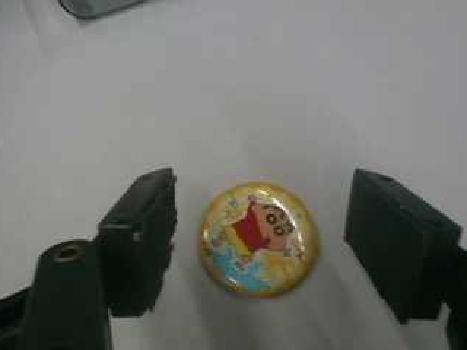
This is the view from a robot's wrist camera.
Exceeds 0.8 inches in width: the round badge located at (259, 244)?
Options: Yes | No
Yes
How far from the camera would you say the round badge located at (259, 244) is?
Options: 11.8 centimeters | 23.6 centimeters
11.8 centimeters
